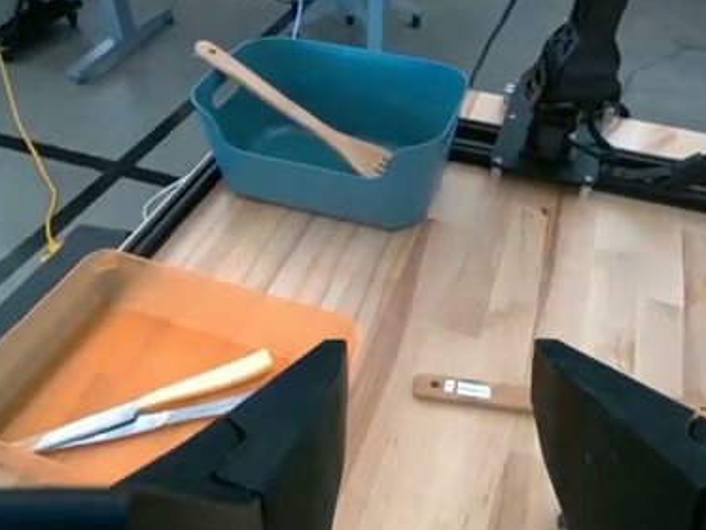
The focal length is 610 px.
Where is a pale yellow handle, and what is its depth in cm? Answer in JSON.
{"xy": [233, 373], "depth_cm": 50.8}
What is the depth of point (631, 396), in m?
0.08
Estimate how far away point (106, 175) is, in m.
2.12
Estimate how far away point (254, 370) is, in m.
0.51
